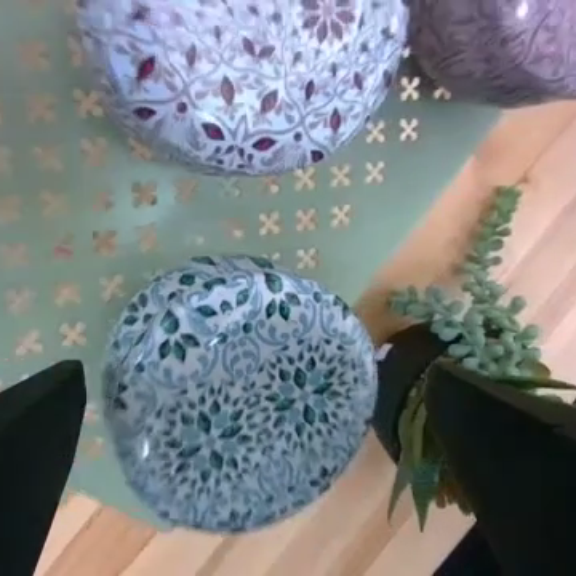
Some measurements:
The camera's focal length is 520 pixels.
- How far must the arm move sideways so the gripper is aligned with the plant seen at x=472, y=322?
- Right: 136 millimeters
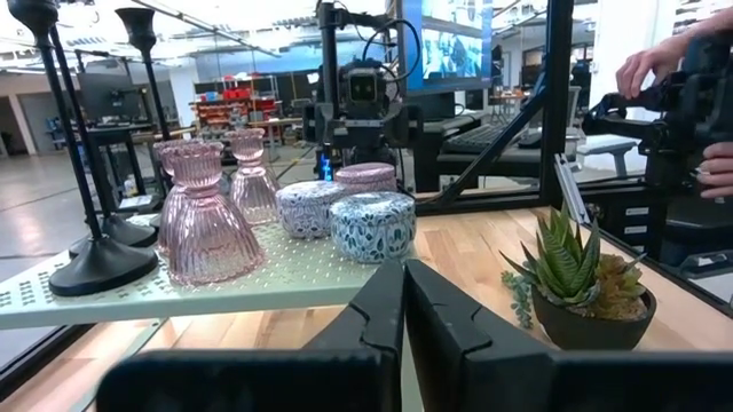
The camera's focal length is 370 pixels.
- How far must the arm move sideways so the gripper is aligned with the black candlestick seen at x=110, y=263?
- Left: 209 millimeters
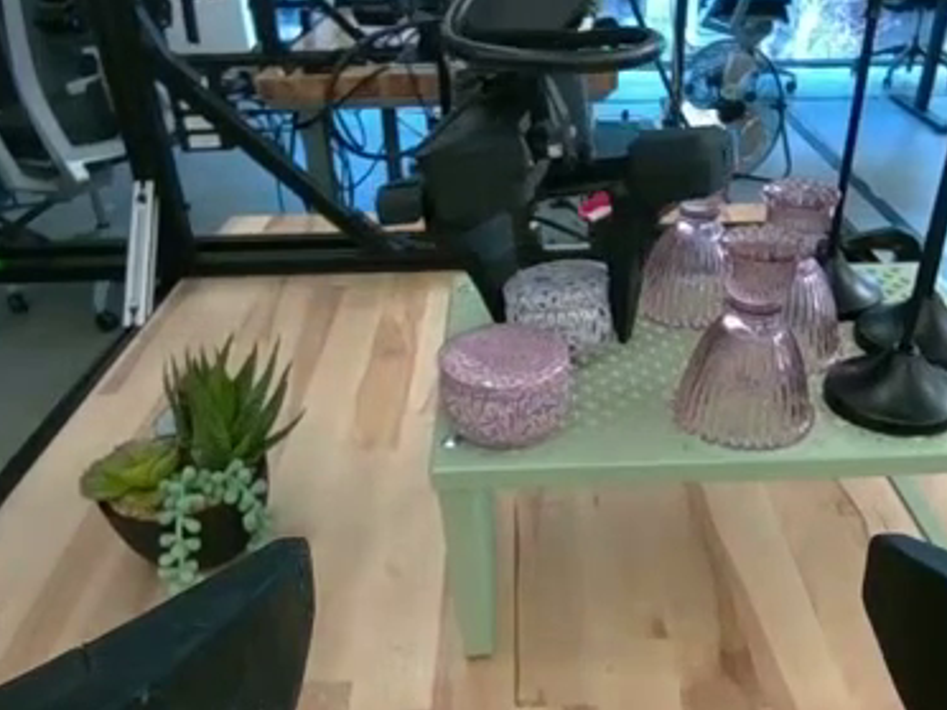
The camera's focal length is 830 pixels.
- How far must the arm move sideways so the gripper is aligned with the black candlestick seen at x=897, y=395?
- Right: 166 millimeters
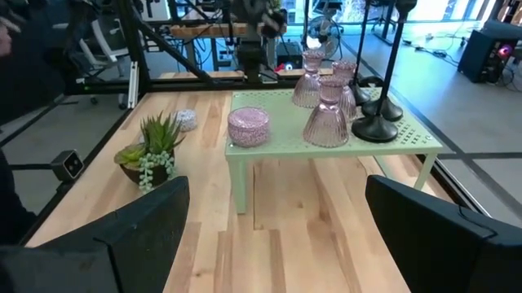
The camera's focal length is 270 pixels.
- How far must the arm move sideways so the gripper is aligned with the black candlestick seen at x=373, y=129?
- Right: 162 millimeters
